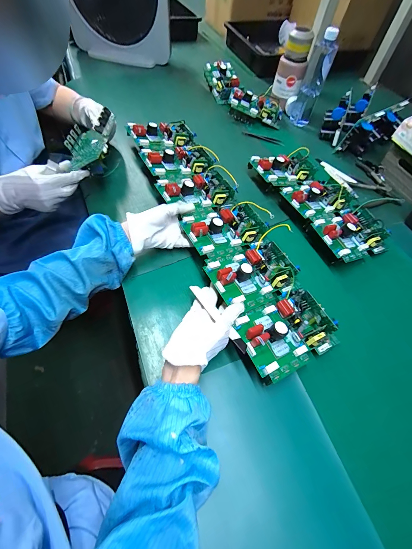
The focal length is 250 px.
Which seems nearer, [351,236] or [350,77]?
[351,236]

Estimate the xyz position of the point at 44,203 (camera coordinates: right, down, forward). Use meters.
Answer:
(-0.312, -0.136, 0.488)

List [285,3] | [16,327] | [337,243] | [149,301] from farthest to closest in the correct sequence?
[285,3], [337,243], [149,301], [16,327]

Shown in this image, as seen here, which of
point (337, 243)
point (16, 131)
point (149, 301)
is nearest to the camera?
point (149, 301)

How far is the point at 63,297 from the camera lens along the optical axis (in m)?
0.401

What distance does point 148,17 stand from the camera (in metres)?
1.082

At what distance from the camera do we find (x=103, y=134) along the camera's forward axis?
54.4 centimetres

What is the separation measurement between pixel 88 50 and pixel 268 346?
1296 mm

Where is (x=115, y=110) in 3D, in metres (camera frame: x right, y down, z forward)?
(-0.326, -0.587, 0.905)

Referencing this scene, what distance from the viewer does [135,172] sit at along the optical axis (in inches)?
25.58

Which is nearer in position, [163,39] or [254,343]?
[254,343]

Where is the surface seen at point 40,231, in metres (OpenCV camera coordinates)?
(-0.405, -0.104, 0.620)

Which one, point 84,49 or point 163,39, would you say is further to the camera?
point 84,49

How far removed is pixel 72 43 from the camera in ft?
3.267

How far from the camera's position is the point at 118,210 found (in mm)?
608

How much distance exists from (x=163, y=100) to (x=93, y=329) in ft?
3.179

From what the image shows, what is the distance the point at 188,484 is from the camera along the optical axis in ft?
0.874

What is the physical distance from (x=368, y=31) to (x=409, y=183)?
935 millimetres

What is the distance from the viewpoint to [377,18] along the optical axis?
1045 mm

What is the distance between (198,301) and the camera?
427 millimetres

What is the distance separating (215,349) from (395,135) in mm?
723

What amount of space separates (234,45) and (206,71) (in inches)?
15.14

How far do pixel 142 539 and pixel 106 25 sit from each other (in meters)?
1.604
